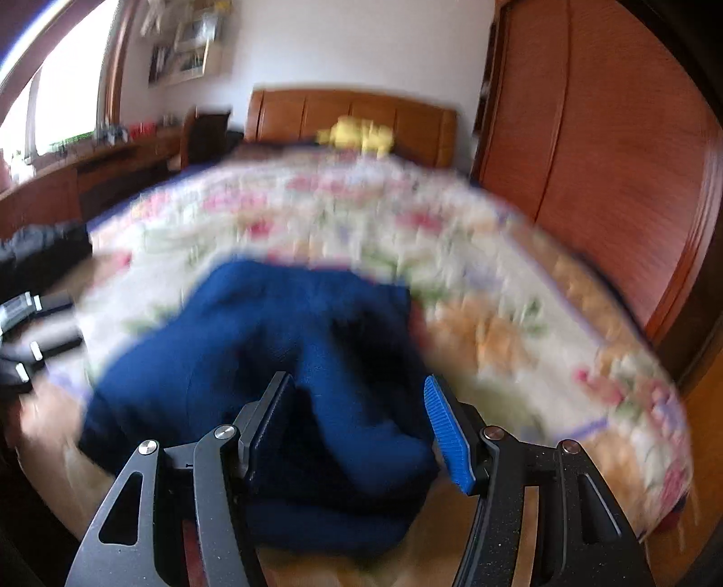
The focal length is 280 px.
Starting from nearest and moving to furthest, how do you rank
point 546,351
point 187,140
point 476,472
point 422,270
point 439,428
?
point 476,472 → point 439,428 → point 546,351 → point 422,270 → point 187,140

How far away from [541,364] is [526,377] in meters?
0.044

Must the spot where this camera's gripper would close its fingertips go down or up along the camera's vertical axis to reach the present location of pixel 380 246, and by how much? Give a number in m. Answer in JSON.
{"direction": "up", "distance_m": 0.158}

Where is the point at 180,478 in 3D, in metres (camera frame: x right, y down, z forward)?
(-0.054, 0.052, 0.060)

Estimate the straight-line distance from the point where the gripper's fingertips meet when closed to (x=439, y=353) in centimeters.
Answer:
21.4

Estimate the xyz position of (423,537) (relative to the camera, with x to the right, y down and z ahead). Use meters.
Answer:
(0.046, 0.166, 0.145)

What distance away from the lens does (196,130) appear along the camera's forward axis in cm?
109.0

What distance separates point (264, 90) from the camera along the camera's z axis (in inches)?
58.25

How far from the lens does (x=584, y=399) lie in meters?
0.265

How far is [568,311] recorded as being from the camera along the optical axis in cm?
42.9

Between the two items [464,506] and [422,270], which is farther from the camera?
[422,270]

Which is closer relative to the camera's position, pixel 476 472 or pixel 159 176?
pixel 476 472

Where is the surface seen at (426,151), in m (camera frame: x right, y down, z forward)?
(0.491, -1.127, 1.754)

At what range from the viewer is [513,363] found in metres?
0.315

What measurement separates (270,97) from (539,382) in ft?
7.203

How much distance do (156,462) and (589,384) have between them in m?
0.458

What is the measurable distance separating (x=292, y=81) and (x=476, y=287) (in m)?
2.004

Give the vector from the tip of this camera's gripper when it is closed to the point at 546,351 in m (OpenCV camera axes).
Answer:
(0.277, 0.029, 0.212)

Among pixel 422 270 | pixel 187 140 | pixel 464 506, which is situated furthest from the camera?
pixel 187 140

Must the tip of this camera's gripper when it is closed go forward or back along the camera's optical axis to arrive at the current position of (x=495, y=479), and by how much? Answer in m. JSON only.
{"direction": "back", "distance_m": 0.074}

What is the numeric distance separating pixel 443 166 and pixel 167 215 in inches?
73.35

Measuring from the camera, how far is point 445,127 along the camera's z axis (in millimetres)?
1665

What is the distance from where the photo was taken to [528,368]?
0.310 meters

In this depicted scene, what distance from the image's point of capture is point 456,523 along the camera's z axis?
154 mm

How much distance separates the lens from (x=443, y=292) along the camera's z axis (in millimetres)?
437

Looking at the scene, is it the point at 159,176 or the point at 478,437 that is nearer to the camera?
the point at 478,437

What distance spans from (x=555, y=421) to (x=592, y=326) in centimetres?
28.6
